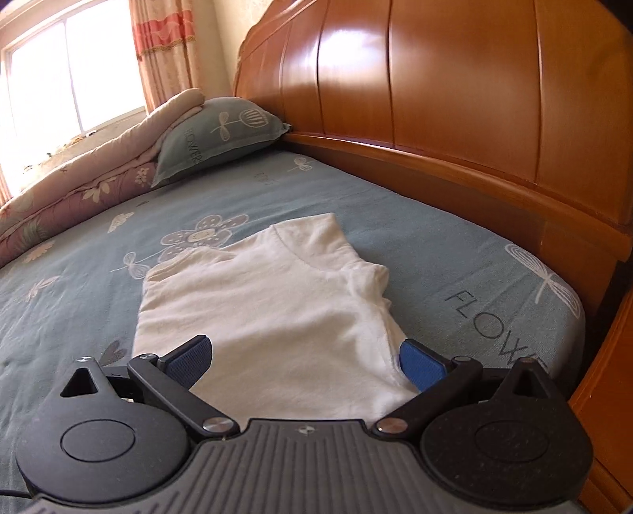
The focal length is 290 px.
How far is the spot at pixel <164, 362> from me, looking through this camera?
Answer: Its depth is about 9.5 cm.
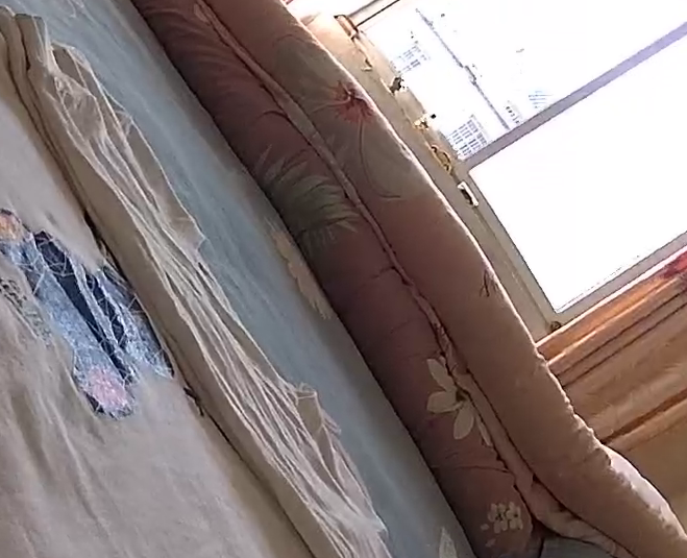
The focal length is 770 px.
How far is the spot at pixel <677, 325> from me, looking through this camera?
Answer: Its depth is about 250.1 cm.
